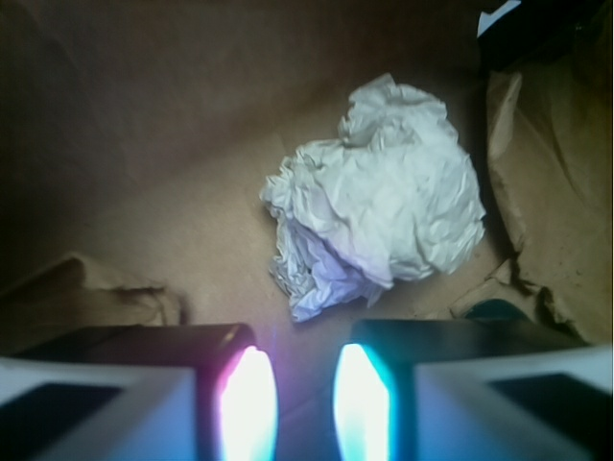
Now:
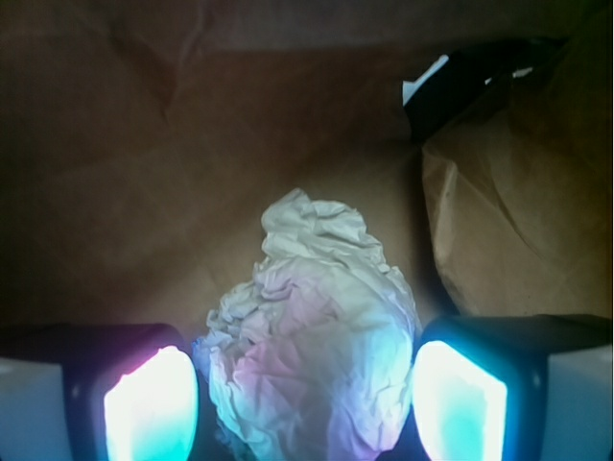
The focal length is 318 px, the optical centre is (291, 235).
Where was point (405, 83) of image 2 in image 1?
[482, 13]
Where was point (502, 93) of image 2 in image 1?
[568, 40]
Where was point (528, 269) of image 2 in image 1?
[571, 211]
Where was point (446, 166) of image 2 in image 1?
[512, 77]
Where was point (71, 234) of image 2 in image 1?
[184, 65]
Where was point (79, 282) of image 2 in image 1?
[179, 112]
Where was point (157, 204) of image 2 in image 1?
[253, 62]
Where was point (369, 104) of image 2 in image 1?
[446, 27]
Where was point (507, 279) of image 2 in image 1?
[550, 212]
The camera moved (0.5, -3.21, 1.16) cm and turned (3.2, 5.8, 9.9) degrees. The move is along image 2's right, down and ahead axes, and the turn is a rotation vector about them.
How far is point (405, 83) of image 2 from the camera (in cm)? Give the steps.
Match in image 1: (482, 13)
Lens distortion: too large to triangulate
Depth ≈ 10.7 cm
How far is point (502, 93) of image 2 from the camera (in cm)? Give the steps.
Match in image 1: (568, 40)
Lens distortion: too large to triangulate
Depth ≈ 10.2 cm
